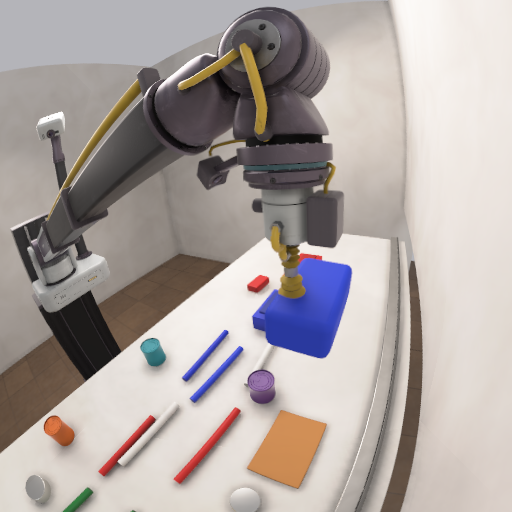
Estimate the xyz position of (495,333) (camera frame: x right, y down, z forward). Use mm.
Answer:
(312, 101, 196)

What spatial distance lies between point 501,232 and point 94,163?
0.56 m

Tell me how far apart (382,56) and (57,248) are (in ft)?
7.77

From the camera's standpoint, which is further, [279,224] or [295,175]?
[279,224]

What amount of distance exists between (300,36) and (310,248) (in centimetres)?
117.2

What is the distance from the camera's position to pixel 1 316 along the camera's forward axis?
1.35 meters

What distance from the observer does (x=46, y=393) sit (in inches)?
48.32

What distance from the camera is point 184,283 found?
2712mm

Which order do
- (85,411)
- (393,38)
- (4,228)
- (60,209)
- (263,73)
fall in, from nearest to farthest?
(263,73) < (60,209) < (85,411) < (393,38) < (4,228)

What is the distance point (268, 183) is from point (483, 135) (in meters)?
0.43

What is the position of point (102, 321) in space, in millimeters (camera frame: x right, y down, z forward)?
(-834, 356, 1111)

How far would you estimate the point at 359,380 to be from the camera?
51.5 cm

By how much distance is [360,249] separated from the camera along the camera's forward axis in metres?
1.17

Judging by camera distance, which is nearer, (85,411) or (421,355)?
(85,411)

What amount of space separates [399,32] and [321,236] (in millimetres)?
1936

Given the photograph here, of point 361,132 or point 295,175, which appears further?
point 361,132

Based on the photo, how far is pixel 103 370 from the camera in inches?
23.06

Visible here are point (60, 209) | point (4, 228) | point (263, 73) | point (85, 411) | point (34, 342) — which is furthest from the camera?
point (34, 342)

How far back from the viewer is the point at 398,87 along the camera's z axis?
138.2cm

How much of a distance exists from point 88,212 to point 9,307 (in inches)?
96.29

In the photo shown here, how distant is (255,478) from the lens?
0.33 m

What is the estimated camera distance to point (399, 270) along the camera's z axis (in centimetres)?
90.1

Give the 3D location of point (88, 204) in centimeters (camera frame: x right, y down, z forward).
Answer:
(-24.9, -7.7, 29.8)
